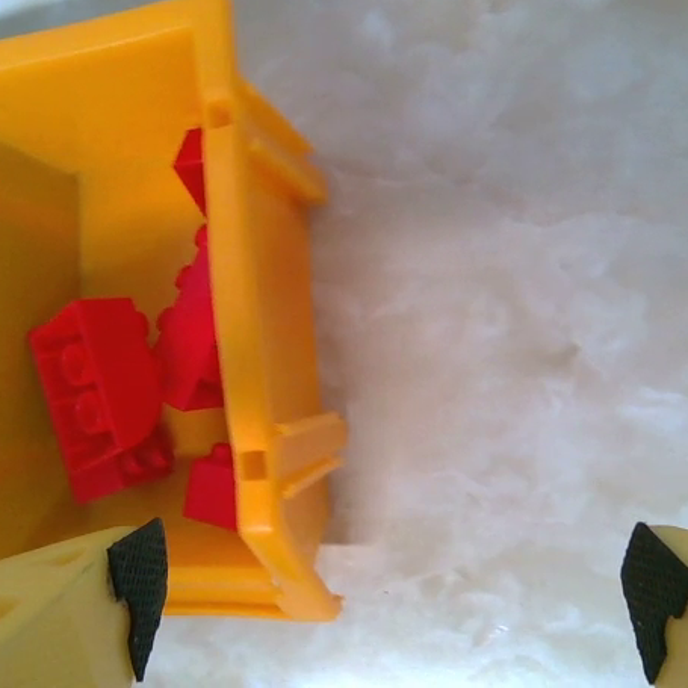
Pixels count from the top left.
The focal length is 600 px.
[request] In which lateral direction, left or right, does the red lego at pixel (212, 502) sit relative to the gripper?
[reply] left
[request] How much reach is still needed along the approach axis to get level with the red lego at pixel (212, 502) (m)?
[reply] 0.079 m
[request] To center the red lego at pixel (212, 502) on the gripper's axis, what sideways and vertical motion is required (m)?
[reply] left: 0.057 m, down: 0.060 m
